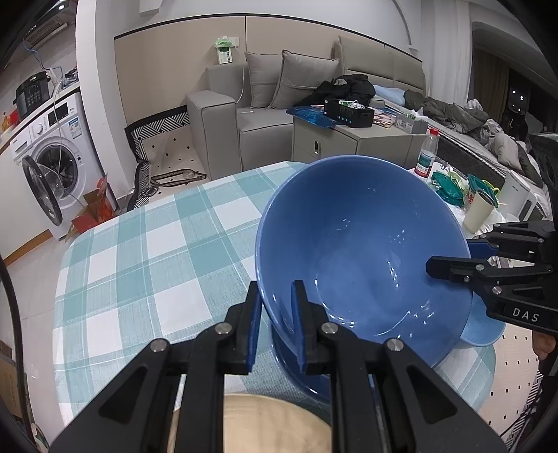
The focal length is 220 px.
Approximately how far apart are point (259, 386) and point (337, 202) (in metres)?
0.217

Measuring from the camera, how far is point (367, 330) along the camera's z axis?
15.8 cm

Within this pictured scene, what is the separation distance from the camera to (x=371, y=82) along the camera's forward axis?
1.738m

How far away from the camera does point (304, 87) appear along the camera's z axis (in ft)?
3.937

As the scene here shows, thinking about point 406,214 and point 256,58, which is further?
point 256,58

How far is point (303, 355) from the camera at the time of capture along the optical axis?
0.223 feet

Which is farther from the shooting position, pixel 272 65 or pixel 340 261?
pixel 272 65

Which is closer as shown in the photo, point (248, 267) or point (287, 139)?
point (248, 267)

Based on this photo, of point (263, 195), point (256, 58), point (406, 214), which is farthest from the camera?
point (256, 58)

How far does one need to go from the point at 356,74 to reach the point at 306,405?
1868 mm

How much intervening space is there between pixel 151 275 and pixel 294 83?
1.403m

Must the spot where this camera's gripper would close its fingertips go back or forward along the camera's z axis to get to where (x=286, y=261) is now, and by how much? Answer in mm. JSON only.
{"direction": "forward", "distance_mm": 22}

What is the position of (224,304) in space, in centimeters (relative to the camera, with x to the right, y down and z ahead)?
(-7.3, 10.0, 27.7)

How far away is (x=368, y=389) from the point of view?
0.151ft

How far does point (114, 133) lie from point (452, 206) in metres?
1.735

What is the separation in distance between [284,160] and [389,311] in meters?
1.207

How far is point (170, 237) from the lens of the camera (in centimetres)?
36.5

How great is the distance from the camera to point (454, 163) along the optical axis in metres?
1.064

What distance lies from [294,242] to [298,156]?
927 millimetres

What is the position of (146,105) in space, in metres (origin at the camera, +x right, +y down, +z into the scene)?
(-1.013, -0.981, 1.212)

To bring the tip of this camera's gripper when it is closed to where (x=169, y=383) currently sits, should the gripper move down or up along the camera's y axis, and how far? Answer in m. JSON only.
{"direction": "down", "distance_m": 0.020}

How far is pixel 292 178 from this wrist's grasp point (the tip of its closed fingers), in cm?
7.8

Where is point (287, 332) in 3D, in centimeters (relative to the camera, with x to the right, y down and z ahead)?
(0.5, 5.2, 10.3)

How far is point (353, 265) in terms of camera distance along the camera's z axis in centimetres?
19.1

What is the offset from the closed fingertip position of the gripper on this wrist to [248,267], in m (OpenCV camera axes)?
(-0.043, 0.020, 0.190)

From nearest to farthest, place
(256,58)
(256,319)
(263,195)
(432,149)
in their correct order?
(256,319), (263,195), (432,149), (256,58)

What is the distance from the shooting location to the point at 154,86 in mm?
1145
